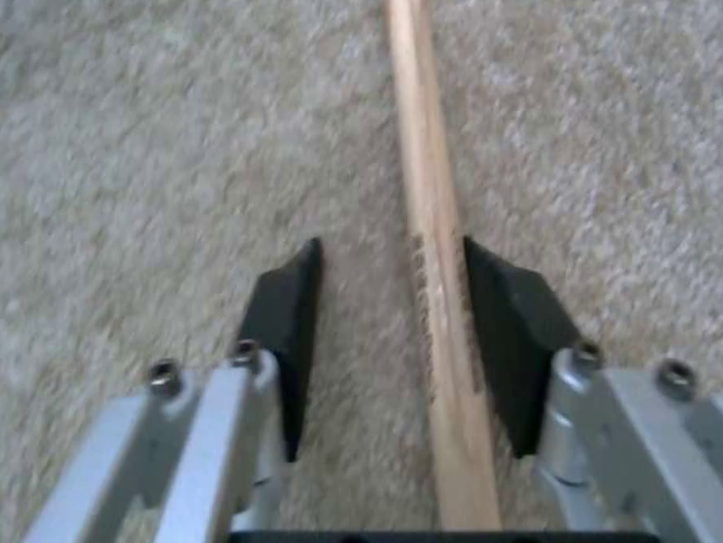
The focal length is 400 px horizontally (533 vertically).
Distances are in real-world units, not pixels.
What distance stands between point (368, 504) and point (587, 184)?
105 mm

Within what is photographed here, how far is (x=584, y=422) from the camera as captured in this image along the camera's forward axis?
74 millimetres

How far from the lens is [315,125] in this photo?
0.461 ft

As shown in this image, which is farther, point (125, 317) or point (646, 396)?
point (125, 317)

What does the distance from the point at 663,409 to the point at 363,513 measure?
78 millimetres

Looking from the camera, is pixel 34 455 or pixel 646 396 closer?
pixel 646 396

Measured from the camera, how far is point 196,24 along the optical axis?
0.500 feet

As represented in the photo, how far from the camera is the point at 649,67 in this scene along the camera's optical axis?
14.0 cm

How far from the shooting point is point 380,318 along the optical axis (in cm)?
12.5

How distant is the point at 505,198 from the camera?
131mm

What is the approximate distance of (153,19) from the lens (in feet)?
0.505

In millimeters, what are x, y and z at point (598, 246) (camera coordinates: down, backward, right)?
(-6, -126, 77)

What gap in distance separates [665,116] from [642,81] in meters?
0.012

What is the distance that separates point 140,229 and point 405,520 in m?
0.111

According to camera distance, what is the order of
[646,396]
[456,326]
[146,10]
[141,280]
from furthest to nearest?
[146,10]
[141,280]
[456,326]
[646,396]

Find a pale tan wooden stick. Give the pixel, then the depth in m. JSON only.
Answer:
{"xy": [433, 225], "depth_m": 0.114}

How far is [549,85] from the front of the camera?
0.457ft

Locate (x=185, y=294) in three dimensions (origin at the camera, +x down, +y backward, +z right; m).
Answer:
(0.006, -0.128, -0.058)
